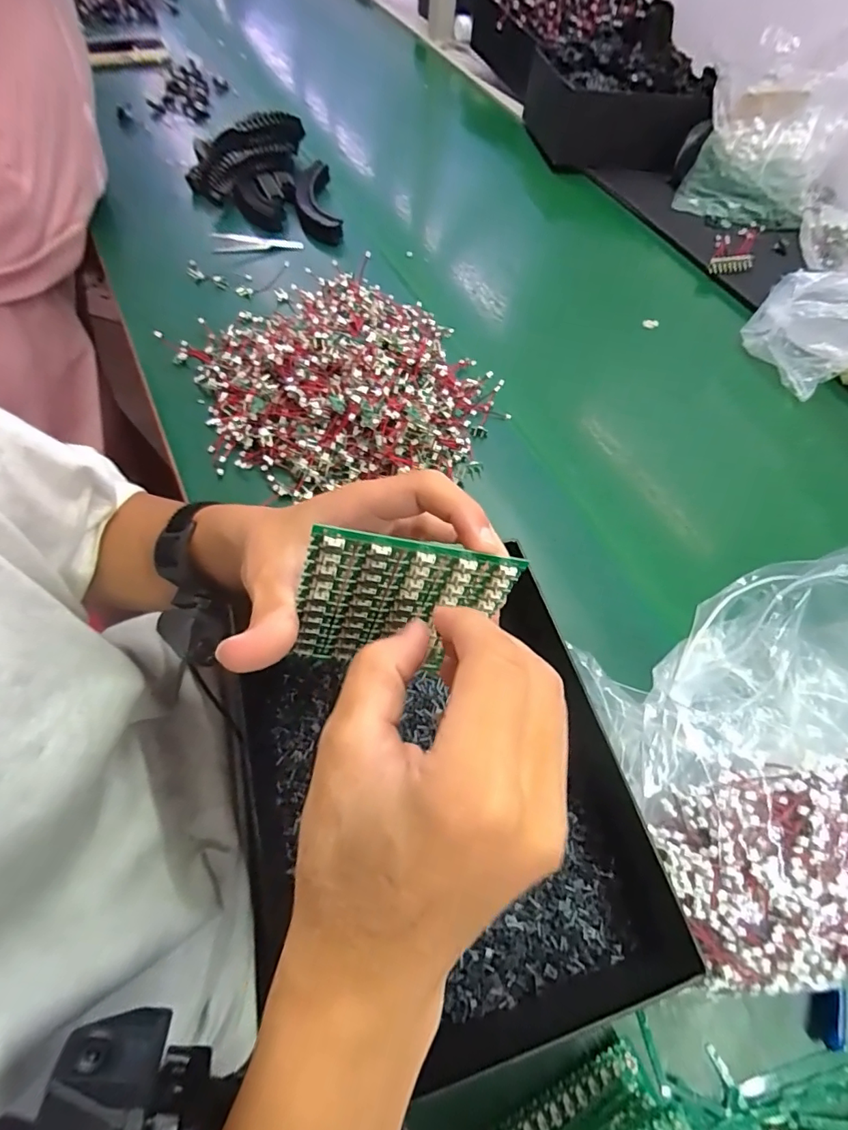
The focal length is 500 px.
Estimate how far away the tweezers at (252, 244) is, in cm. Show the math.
Opposite edges: (215, 243), (303, 246)
Real size across the view ~ 10.4 cm
Size in pixels = sqrt((303 - 215)**2 + (246 - 243)**2) = 88 px
Distance from the camera = focal length * real size / size in pixels = 500 * 10.4 / 88 = 59.1 cm
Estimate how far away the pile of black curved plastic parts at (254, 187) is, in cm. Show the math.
Opposite edges: (185, 179), (329, 179)
Real size across the view ~ 17.6 cm
Size in pixels = 329 - 185 = 144 px
Distance from the camera = focal length * real size / size in pixels = 500 * 17.6 / 144 = 61.1 cm
